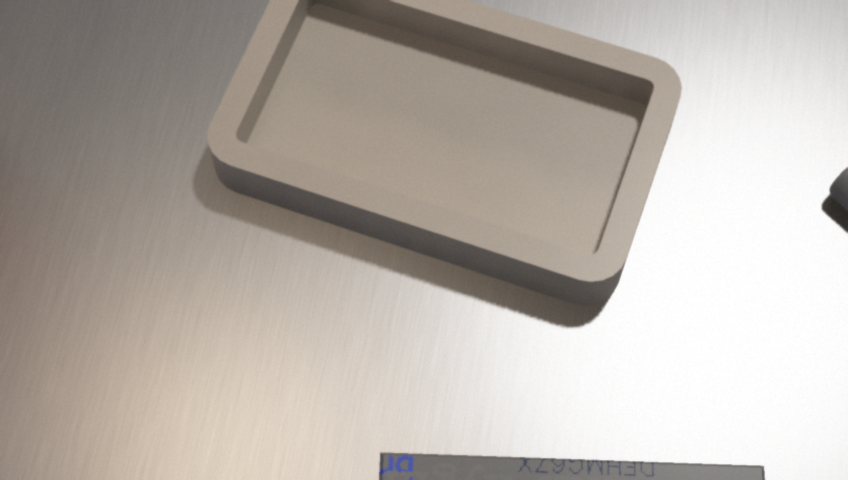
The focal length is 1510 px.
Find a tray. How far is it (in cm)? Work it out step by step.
Position in the image: (451, 135)
Opposite edges: (242, 57), (649, 192)
Span in the image = √((649 - 242)² + (192 - 57)²) = 429 px
Physical span ≈ 10.8 cm
Distance = focal length × physical span / span in the image = 1510 × 10.8 / 429 = 38.0 cm
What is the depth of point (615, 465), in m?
0.33
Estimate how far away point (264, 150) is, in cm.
37.4
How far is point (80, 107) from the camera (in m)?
0.40
